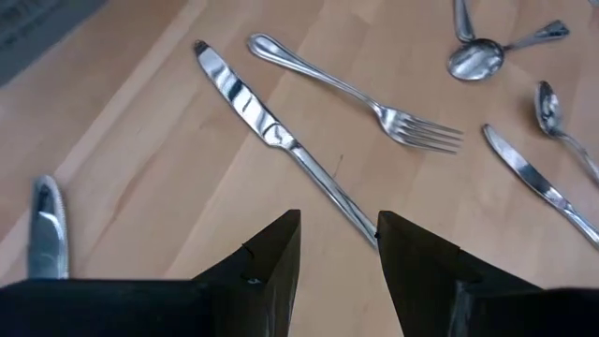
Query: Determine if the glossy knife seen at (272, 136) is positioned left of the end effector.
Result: yes
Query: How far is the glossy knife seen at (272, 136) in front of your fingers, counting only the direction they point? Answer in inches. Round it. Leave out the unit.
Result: 5
